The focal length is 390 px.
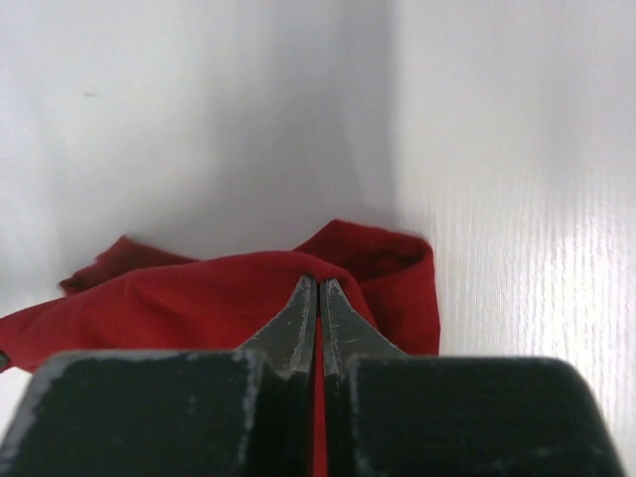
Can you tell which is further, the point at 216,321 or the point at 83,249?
the point at 83,249

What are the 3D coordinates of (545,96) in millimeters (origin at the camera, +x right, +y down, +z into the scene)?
(106, -67, 180)

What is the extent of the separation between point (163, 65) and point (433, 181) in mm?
174

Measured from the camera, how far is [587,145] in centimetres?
17.8

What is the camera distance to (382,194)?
210 mm

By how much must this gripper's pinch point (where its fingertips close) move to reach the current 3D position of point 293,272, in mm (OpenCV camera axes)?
(-11, -1, 31)

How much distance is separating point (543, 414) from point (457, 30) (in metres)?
0.200

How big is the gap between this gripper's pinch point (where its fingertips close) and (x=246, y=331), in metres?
0.071

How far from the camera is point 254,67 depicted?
219 millimetres

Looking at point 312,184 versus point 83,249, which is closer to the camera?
point 312,184

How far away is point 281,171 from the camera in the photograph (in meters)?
0.223

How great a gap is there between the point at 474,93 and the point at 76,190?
26.3 centimetres

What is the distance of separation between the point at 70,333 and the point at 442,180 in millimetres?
226

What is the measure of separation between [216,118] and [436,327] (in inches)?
6.78

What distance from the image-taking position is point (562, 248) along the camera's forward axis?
0.188 m

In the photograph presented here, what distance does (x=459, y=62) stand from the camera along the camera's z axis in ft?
0.619

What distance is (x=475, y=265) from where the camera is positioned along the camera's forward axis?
20.1 cm

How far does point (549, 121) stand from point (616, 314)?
9.9cm

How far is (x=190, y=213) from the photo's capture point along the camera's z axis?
24.5cm

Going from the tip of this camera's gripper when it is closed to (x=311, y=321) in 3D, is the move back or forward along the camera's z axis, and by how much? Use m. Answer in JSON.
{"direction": "back", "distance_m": 0.051}

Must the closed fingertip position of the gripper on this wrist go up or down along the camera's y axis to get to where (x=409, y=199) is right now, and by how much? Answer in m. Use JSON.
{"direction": "up", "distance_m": 0.038}

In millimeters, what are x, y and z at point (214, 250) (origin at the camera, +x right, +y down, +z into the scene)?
(-66, 7, 243)

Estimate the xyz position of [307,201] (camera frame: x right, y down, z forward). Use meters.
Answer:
(-0.007, -0.022, 0.221)

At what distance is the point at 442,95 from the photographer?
194mm
